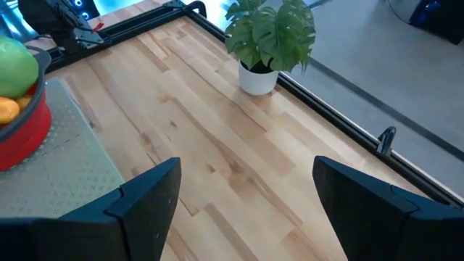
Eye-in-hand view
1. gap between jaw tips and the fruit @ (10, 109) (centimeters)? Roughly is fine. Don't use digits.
Thirty-one centimetres.
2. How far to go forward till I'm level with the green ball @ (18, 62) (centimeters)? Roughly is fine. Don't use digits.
Nineteen centimetres.
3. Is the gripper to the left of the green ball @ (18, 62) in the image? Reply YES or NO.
NO.
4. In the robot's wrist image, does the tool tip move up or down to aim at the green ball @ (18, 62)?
Up.
